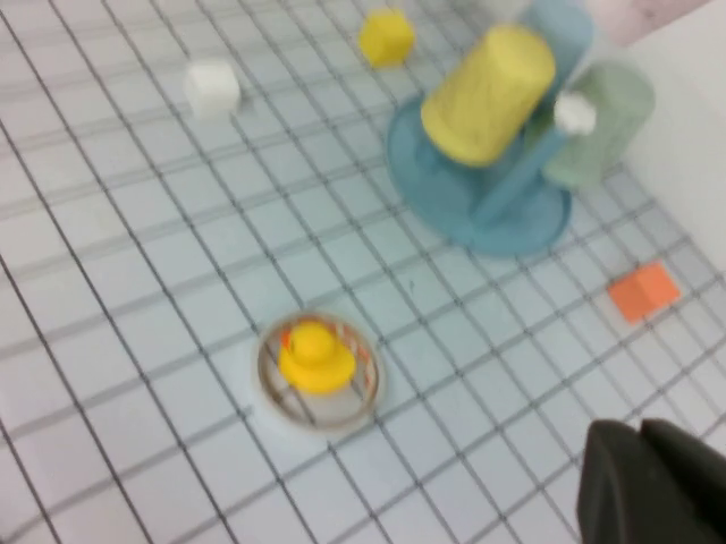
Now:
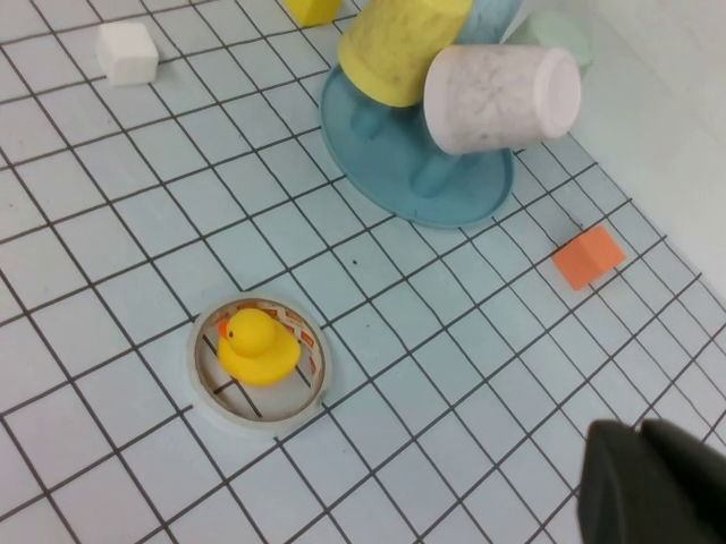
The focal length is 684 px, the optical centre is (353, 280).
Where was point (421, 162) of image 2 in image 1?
[480, 194]
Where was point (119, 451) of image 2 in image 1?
[186, 448]
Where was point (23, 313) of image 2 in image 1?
[110, 316]
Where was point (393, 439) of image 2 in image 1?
[439, 454]
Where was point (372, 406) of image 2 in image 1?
[421, 422]
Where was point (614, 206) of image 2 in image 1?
[672, 244]
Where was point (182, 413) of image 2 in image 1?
[243, 416]
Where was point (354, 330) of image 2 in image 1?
[408, 349]
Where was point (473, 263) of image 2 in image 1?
[527, 292]
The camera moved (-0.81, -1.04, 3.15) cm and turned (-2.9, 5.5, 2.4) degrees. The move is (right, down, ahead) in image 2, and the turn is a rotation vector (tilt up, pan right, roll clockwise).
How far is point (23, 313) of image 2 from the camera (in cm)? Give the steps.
Same point in image 1: (110, 316)
Lens distortion: small
Without the rotation = (110, 316) rotated by (2.9, -5.5, -2.4) degrees = (35, 294)
Parallax in y = 294 − 313 = -19 px
Pixels from centre = 294 − 280 = 14 px
Depth = (focal length × move down − pixels from centre × move ahead) / parallax = (684 × (-1.04) − 14 × 3.15) / (-19) = (-711.36 − 44.1) / (-19) = -755.46 / (-19) = 39.8 cm
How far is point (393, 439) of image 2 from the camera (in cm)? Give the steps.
Same point in image 1: (439, 454)
Lens distortion: small
Without the rotation = (439, 454) rotated by (2.9, -5.5, -2.4) degrees = (379, 414)
Parallax in y = 414 − 439 = -25 px
Pixels from centre = 414 − 280 = 134 px
Depth = (focal length × move down − pixels from centre × move ahead) / parallax = (684 × (-1.04) − 134 × 3.15) / (-25) = (-711.36 − 422.1) / (-25) = -1133.46 / (-25) = 45.3 cm
